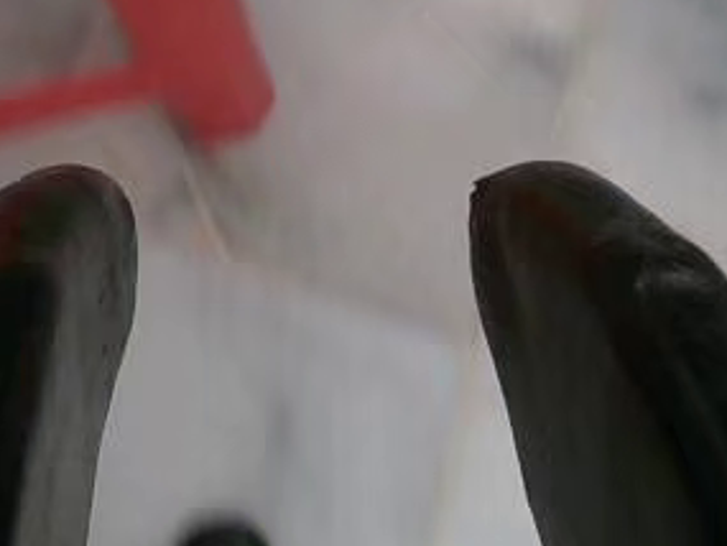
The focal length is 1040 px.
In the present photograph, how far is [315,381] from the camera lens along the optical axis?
2.220ft

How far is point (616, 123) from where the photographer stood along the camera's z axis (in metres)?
0.717

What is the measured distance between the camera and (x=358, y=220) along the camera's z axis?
2.276ft

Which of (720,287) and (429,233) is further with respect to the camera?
(429,233)

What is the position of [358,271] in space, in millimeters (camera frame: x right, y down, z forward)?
(-6, -2, 689)

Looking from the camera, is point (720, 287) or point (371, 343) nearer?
point (720, 287)

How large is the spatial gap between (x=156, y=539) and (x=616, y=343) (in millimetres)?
624

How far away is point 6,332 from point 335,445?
61.5 cm

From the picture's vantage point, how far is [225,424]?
669mm

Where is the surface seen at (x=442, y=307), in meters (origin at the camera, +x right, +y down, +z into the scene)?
(0.049, 0.021, 0.690)

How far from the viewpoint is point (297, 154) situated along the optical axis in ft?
2.290

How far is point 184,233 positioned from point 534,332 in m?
0.612

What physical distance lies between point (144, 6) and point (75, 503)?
43.7cm

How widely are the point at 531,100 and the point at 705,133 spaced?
0.121m

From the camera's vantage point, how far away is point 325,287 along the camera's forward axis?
2.250ft

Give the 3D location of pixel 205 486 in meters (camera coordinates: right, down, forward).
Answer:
(-0.102, 0.133, 0.663)

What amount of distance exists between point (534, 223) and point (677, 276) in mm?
17

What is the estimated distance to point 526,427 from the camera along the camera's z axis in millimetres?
98

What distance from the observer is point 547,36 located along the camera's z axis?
2.379ft

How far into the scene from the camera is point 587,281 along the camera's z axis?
0.075 metres
